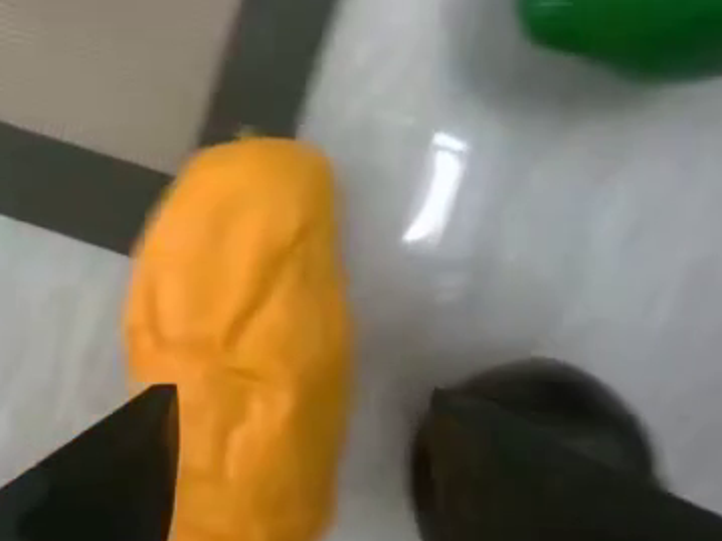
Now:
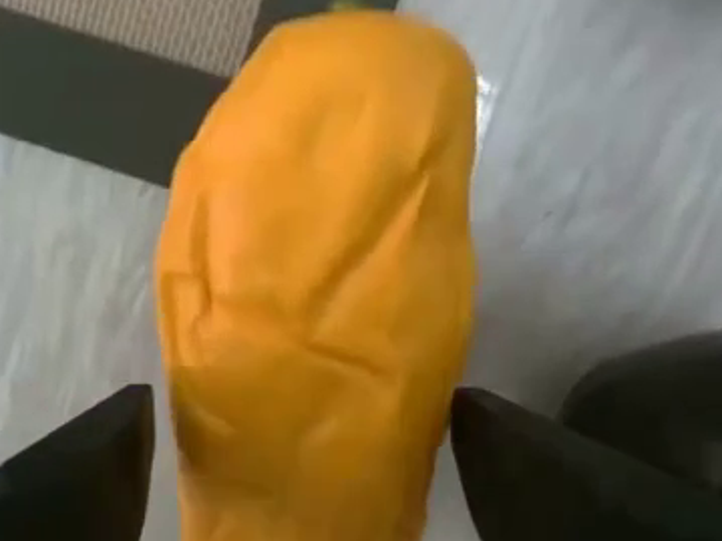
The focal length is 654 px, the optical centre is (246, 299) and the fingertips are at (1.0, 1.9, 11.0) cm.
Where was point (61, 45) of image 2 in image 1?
[49, 152]
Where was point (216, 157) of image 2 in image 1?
[162, 246]
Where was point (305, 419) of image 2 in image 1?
[230, 422]
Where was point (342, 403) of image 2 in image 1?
[255, 409]
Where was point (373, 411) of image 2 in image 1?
[275, 414]
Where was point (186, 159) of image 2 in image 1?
[143, 246]
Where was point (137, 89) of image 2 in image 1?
[107, 183]
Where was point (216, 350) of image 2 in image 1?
[165, 378]
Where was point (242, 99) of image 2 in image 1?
[178, 206]
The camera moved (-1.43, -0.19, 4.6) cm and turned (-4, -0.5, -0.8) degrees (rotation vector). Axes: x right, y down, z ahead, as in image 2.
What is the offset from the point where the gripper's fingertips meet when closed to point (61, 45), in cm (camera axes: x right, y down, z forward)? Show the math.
In image 1: (49, 152)
Lens distortion: small
With the camera's turn undone = (49, 152) rotated by (4, 0.5, 0.8) degrees = (54, 101)
Parallax in y = 101 - 45 = 56 px
Pixels from centre = 101 - 299 = -198 px
Depth = (focal length * move down - pixels from centre * move ahead) / parallax = (654 * (-0.19) - (-198) * 4.6) / 56 = (-124.26 - (-910.8)) / 56 = 786.54 / 56 = 14.0 cm
Right of the camera = (x - centre x) * depth / focal length = (61 - 246) * 14.0 / 654 = -4.0 cm
Down from the camera = (y - centre y) * depth / focal length = (45 - 299) * 14.0 / 654 = -5.4 cm
From the fingertips = (right, down, depth) - fingertips = (-4.0, -5.4, 14.0) - (1.0, 1.9, 11.0) = (-5.0, -7.3, 3.0) cm
Between the fingers? no
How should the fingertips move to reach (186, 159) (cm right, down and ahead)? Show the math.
In image 1: (143, 246)
Lens distortion: small
With the camera's turn undone = (143, 246) rotated by (4, 0.5, 0.8) degrees = (149, 198)
Parallax in y = 198 - 159 = 39 px
Pixels from centre = 198 - 299 = -101 px
Depth = (focal length * move down - pixels from centre * move ahead) / parallax = (654 * (-0.19) - (-101) * 4.6) / 39 = (-124.26 - (-464.6)) / 39 = 340.34 / 39 = 8.7 cm
Right of the camera = (x - centre x) * depth / focal length = (186 - 246) * 8.7 / 654 = -0.8 cm
Down from the camera = (y - centre y) * depth / focal length = (159 - 299) * 8.7 / 654 = -1.9 cm
From the fingertips = (right, down, depth) - fingertips = (-0.8, -1.9, 8.7) - (1.0, 1.9, 11.0) = (-1.8, -3.8, -2.3) cm
Between the fingers? no
